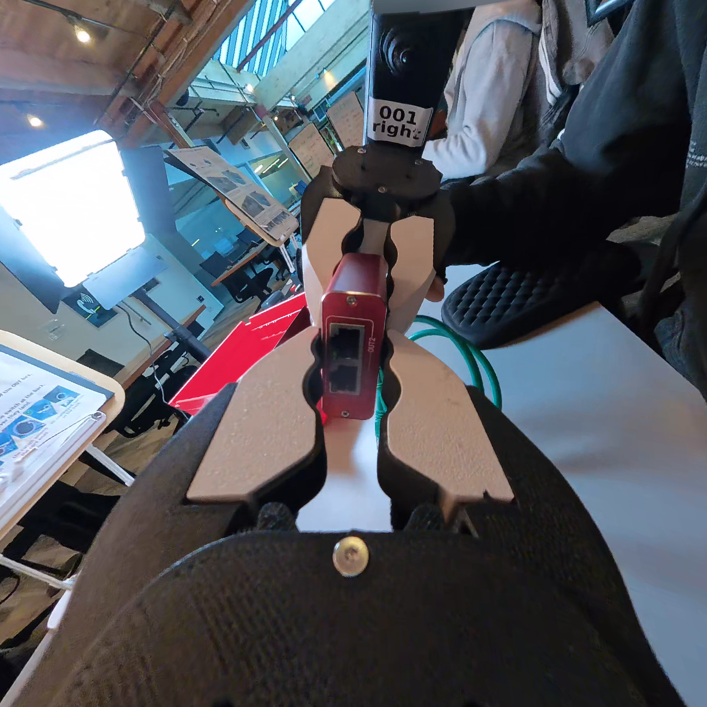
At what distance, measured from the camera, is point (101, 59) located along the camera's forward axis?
3.600 metres

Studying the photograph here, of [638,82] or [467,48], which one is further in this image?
[467,48]

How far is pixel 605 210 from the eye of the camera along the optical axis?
294mm

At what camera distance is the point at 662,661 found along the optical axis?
0.418 ft

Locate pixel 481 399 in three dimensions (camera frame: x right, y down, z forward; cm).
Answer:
(3.8, 1.4, 8.8)

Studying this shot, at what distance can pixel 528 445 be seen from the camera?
0.243 ft

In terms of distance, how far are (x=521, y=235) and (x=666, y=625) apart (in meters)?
0.304

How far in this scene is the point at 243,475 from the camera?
6.7 cm

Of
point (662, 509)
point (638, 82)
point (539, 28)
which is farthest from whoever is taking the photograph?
point (539, 28)

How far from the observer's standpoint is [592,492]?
0.592 feet

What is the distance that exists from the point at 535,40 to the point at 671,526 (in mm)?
979

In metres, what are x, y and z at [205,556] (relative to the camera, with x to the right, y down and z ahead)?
(-0.025, 0.034, 0.050)

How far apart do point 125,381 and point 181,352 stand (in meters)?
0.461

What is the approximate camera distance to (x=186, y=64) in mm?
3995

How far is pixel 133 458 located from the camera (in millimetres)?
2916

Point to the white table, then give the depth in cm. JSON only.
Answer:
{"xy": [573, 382], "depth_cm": 23.5}

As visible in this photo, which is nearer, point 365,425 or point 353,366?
point 353,366

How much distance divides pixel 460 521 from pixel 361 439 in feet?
0.883
